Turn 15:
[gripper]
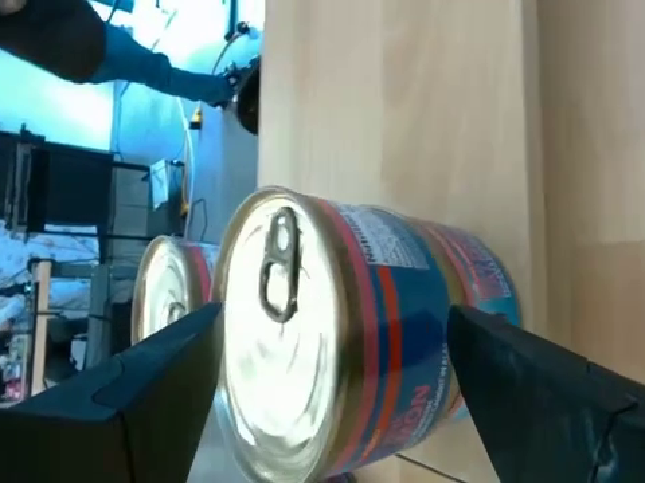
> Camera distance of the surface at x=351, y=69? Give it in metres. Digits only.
0.23
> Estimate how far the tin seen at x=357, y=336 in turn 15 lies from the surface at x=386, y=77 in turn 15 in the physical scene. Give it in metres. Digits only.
0.15
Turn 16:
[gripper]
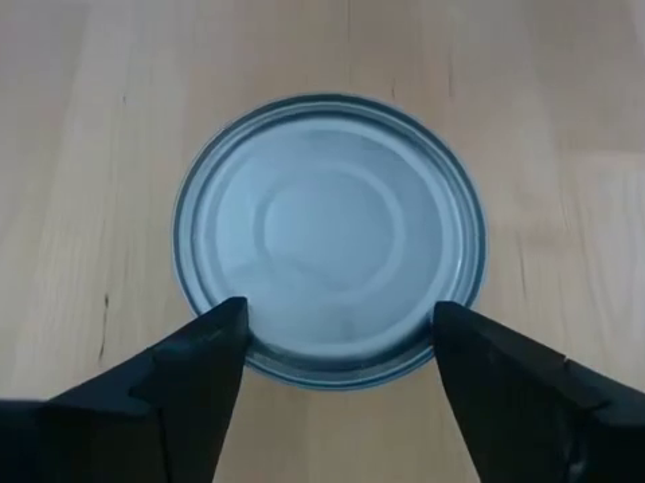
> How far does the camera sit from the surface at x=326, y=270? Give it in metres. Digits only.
0.11
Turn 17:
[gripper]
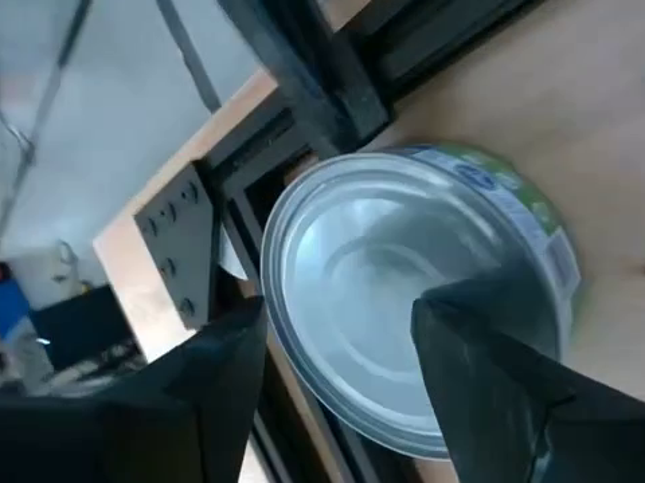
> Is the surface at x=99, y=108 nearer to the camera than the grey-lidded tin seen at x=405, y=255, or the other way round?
grey-lidded tin seen at x=405, y=255
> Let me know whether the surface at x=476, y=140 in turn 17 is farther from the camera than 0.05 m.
yep
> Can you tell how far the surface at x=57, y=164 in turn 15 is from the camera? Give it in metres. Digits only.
2.66
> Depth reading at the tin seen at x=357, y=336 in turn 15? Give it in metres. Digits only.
0.10
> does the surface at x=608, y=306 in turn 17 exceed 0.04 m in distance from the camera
yep
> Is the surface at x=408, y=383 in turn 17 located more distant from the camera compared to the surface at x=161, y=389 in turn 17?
yep
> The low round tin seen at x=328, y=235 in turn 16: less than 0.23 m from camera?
yep
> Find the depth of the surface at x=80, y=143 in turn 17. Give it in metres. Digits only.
1.64
